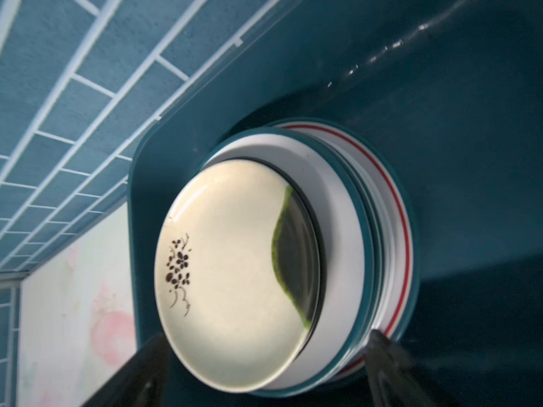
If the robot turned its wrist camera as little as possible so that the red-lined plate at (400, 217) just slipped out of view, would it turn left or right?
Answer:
left
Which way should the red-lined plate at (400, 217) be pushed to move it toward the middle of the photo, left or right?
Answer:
left
